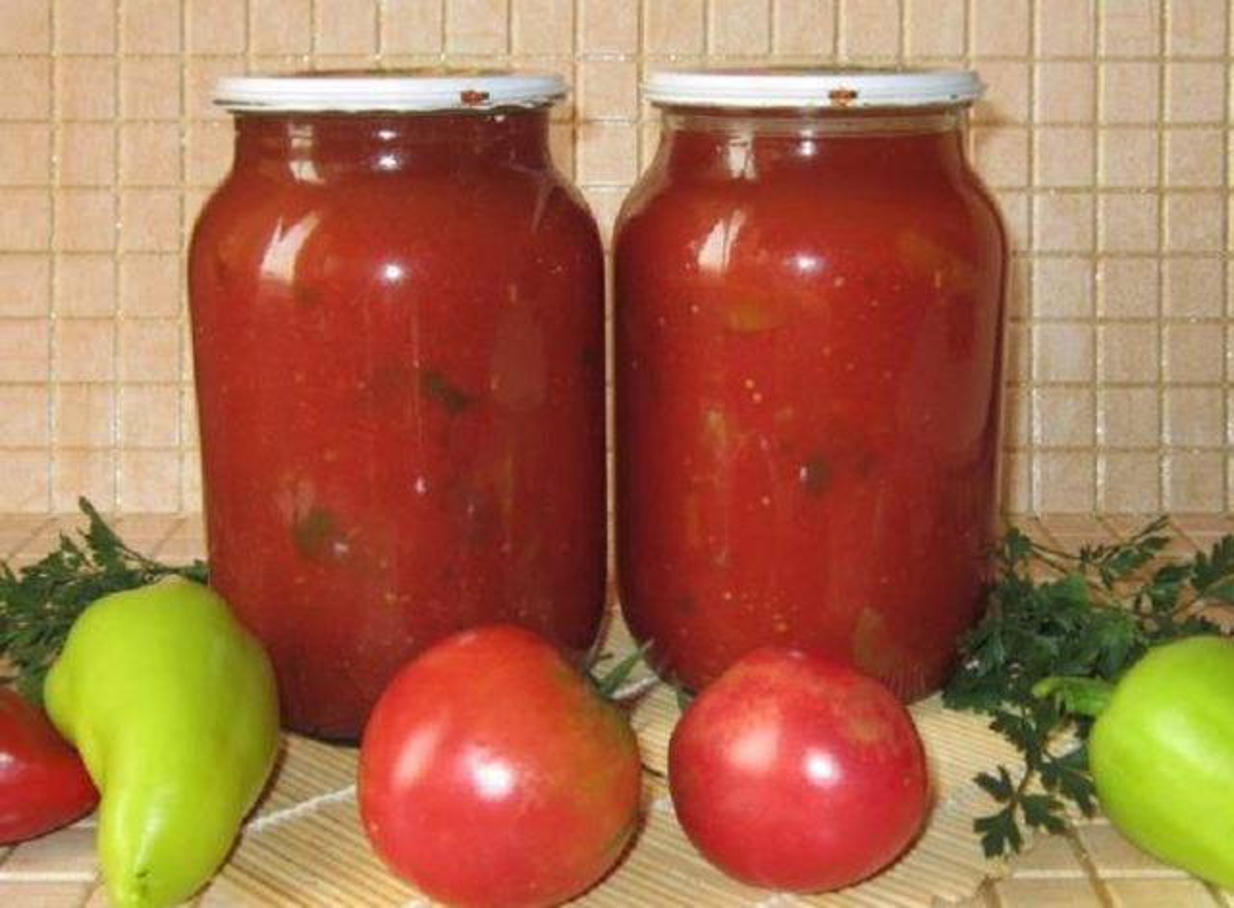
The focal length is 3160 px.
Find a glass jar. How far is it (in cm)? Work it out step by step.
Position in the image: (398, 374)
Opposite edges: (357, 733), (403, 74)
Size in the image = √((403 − 357)² + (733 − 74)²) = 661 px
Actual size ≈ 16.8 cm
Distance = focal length × actual size ÷ size in the image = 3160 × 16.8 ÷ 661 = 80.3 cm
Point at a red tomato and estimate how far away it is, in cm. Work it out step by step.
Position in the image: (797, 774)
Opposite edges: (671, 739), (928, 810)
Size in the image = √((928 − 671)² + (810 − 739)²) = 267 px
Actual size ≈ 6.2 cm
Distance = focal length × actual size ÷ size in the image = 3160 × 6.2 ÷ 267 = 73.4 cm
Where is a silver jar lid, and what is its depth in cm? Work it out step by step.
Position in the image: (388, 89)
Opposite edges: (214, 93), (562, 89)
Size in the image = √((562 − 214)² + (93 − 89)²) = 348 px
Actual size ≈ 8.5 cm
Distance = focal length × actual size ÷ size in the image = 3160 × 8.5 ÷ 348 = 77.2 cm
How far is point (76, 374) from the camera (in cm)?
105.2
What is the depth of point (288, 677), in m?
0.827
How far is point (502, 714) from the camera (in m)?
0.723
